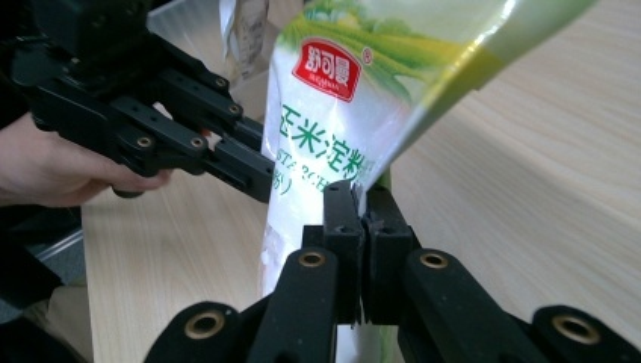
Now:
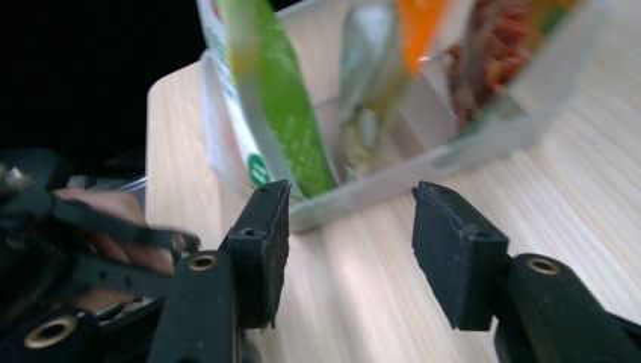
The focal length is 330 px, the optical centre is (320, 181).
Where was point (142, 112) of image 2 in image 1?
hidden
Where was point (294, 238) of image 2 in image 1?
hidden
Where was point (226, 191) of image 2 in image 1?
hidden
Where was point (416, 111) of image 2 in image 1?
hidden
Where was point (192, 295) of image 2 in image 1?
on the gripper
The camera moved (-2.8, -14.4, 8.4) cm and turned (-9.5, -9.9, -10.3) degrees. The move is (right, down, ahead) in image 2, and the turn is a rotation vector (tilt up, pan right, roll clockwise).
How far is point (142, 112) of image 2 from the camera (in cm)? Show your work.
In image 1: hidden, so can't triangulate
Depth by eye ≈ 100.7 cm
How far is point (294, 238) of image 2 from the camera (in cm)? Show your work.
In image 1: hidden, so can't triangulate
Depth by eye ≈ 25.8 cm
